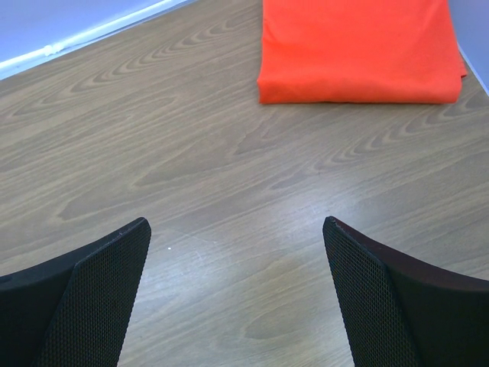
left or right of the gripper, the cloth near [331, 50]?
right
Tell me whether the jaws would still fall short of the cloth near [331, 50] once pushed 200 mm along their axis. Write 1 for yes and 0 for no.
1
